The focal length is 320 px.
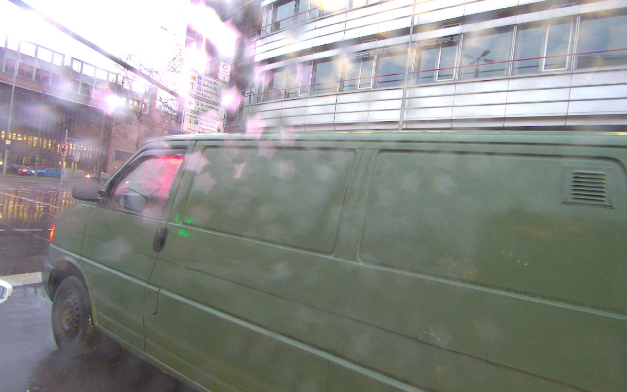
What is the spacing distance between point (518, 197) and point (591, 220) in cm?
26

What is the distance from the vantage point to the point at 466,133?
1.44m

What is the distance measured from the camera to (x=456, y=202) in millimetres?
1356

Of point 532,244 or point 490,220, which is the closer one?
point 532,244

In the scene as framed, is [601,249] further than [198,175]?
No

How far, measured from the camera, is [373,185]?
1.55m

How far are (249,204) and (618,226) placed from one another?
1481 mm

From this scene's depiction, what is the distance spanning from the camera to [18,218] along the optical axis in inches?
1297

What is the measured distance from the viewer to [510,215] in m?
1.15

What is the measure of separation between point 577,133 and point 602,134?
3.2 inches

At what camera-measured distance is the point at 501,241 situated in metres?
1.12

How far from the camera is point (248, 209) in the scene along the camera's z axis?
168 centimetres

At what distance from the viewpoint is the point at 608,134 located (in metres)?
1.18

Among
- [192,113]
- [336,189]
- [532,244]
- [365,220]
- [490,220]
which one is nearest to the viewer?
[532,244]

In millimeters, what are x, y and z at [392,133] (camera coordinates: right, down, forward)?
(383, -339, 1602)

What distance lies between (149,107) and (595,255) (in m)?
16.7

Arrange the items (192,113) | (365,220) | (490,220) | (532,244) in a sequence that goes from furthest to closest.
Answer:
(192,113), (365,220), (490,220), (532,244)

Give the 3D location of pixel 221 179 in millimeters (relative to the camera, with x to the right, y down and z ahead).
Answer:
(-588, -151, 2027)

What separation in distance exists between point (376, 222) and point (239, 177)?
2.83 ft

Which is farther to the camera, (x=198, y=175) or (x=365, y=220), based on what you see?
(x=198, y=175)

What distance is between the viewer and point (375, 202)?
4.46 feet

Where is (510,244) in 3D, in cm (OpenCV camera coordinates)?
(73, 14, 120)

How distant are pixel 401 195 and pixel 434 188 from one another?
0.13 m
